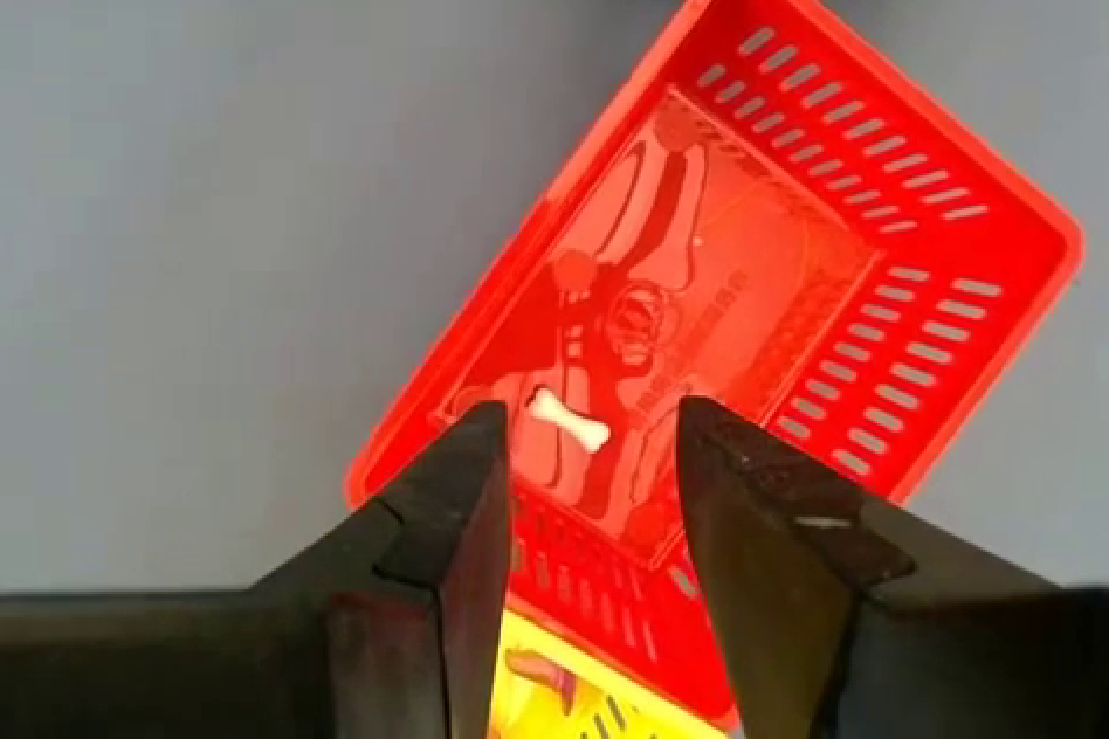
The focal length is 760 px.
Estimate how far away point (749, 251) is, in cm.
22.9
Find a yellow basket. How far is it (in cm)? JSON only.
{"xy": [532, 693], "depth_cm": 23.3}
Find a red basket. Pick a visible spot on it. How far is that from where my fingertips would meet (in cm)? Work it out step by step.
Where the fingertips would meet: at (589, 446), depth ≈ 10.9 cm
Red basket: at (787, 256), depth ≈ 23.0 cm
Forward = object depth − fingertip depth = 23.0 − 10.9 = 12.1 cm
Right of the fingertips ≈ 7.2 cm
Down from the fingertips ≈ -3.7 cm
Total distance = √(forward² + right² + down²) = √(12.1² + 7.2² + (-3.7)²) = 14.6 cm
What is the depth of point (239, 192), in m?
0.215
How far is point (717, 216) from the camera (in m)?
0.226
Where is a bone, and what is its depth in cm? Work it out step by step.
Position in the image: (590, 431)
Edge pixels: (535, 397), (605, 443)
Span in pixels = √((605 − 535)² + (443 − 397)²) = 84 px
True span ≈ 2.5 cm
Depth = focal length × true span ÷ span in pixels = 760 × 2.5 ÷ 84 = 22.6 cm
